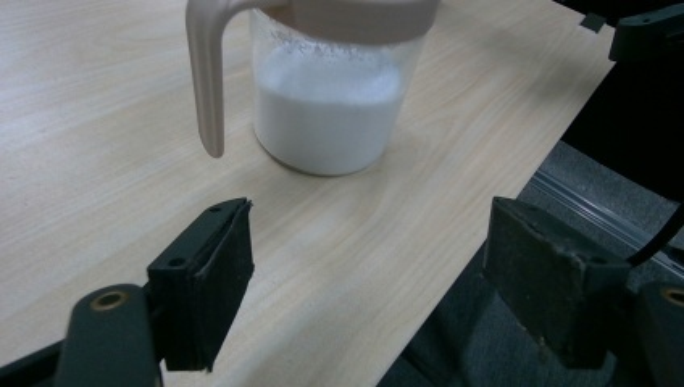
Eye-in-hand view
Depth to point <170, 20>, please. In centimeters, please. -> 25.6 cm
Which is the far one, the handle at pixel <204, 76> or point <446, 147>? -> Point <446, 147>
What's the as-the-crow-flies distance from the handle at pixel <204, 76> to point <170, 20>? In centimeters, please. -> 17.5 cm
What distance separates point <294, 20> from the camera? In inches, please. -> 4.8 in
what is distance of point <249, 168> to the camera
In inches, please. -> 7.1 in
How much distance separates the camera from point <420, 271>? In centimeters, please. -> 15.9 cm
